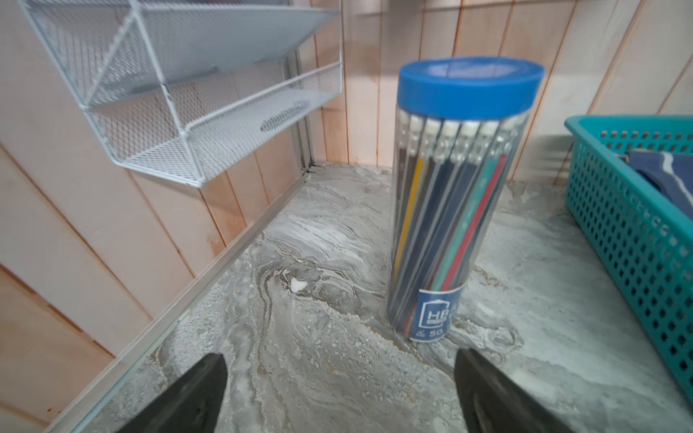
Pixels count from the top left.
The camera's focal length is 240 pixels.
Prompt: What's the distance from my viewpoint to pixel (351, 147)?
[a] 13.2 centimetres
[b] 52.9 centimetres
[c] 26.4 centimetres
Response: b

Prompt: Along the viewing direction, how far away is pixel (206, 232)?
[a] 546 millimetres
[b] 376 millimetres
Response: b

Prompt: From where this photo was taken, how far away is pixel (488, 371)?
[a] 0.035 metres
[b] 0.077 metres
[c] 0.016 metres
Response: b

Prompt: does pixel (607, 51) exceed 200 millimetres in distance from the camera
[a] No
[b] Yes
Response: b

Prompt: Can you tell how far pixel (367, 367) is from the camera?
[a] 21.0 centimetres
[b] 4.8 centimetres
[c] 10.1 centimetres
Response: a

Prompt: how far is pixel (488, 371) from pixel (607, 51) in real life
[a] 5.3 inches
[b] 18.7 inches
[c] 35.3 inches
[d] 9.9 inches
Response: b

